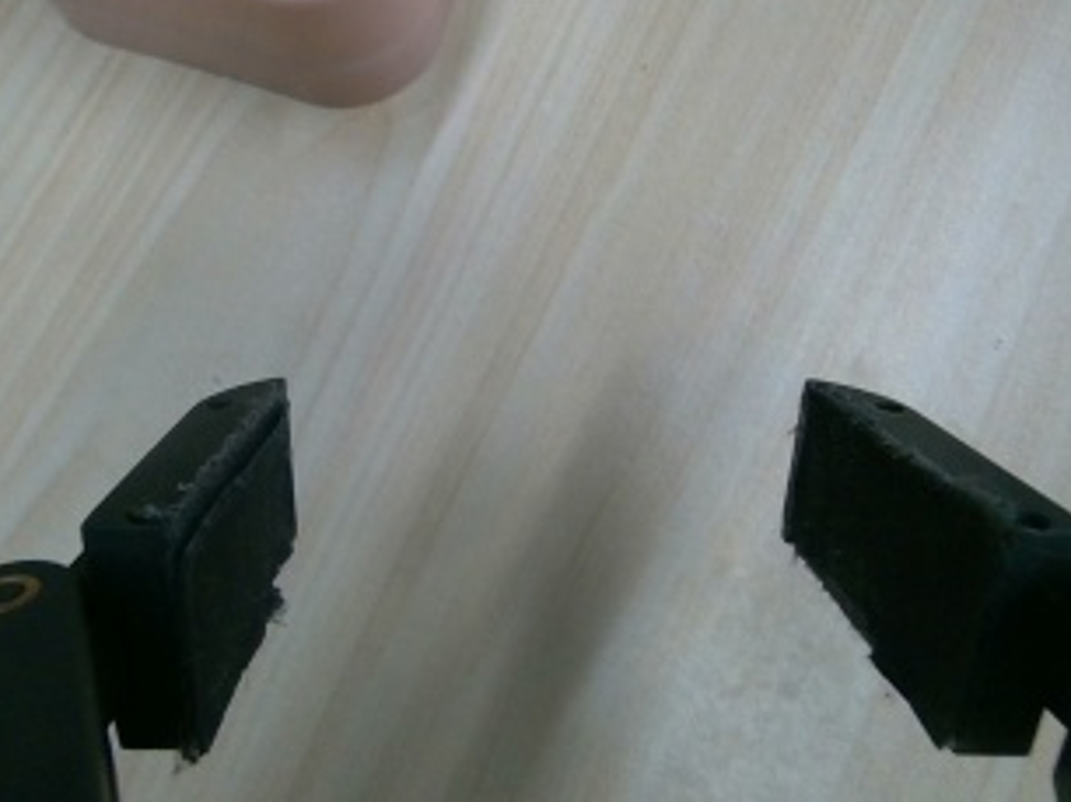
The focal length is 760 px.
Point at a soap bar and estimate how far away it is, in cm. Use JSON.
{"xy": [320, 29], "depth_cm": 13.0}
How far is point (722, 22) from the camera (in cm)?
15.4
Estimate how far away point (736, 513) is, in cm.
14.1
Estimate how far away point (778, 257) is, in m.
0.147
